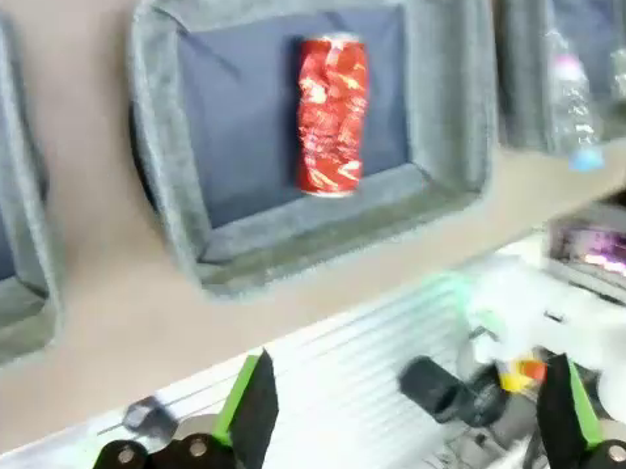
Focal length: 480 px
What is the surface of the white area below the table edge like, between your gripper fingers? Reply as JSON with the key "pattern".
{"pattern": "parallel ridges or lines"}
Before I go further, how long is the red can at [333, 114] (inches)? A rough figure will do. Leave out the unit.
5
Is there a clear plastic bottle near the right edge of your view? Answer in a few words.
Yes, there is.
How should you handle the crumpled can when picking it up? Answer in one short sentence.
Grip it gently around its middle, since its dented sides can crush further.
